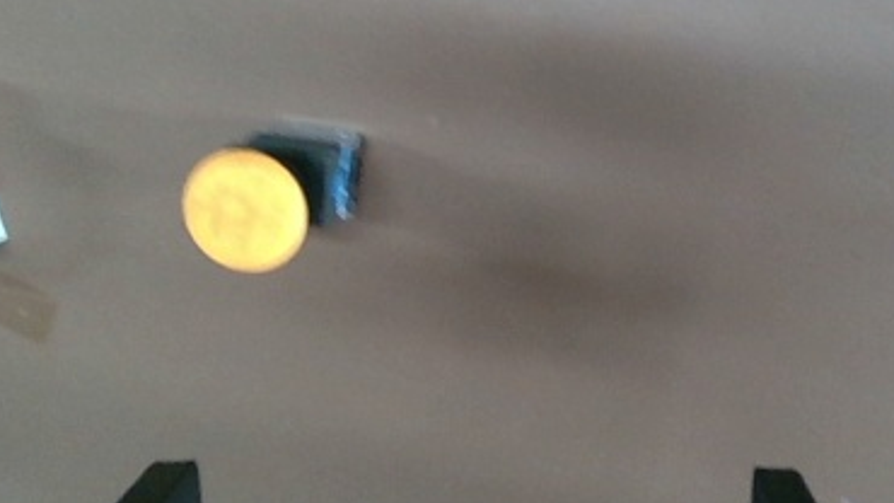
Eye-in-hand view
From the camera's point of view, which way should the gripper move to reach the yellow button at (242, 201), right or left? left
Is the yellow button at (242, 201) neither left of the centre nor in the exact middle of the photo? no
